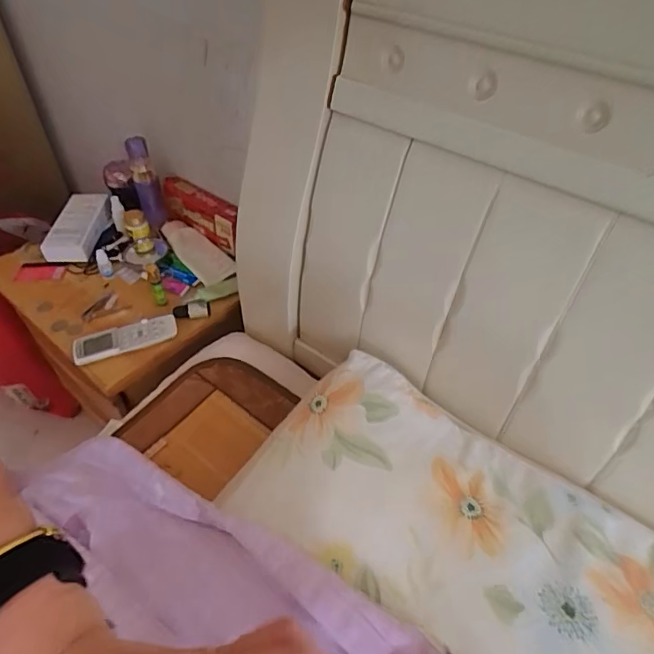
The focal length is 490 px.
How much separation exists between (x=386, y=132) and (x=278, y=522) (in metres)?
0.42

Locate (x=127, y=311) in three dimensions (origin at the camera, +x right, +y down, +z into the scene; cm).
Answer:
(-34.2, -2.8, 84.1)

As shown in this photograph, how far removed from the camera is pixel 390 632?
0.42 meters

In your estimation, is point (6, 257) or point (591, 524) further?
point (6, 257)

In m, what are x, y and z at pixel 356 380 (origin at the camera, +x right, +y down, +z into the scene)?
(0.036, 0.064, 0.586)

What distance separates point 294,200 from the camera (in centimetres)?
96.8

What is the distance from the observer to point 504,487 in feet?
1.69

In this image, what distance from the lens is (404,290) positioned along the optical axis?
565 millimetres

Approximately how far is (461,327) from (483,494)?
17.9 centimetres

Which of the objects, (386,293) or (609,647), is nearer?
(609,647)

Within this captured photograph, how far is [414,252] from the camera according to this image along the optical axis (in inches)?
21.30

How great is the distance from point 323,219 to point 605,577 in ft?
1.58

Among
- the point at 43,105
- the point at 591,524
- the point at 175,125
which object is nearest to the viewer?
the point at 591,524

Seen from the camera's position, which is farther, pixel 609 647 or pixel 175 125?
pixel 175 125

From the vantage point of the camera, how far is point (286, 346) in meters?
0.76

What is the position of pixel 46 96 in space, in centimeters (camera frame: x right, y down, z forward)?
(-59.6, -49.1, 102.9)

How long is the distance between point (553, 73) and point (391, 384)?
14.02 inches

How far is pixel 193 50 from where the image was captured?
0.73m

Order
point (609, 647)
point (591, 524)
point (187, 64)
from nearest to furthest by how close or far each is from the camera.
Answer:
1. point (609, 647)
2. point (591, 524)
3. point (187, 64)

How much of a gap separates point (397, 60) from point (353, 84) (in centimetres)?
5.8

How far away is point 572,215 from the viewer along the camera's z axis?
43.9cm

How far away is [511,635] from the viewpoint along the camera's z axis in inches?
16.74

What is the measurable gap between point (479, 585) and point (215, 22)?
0.76m
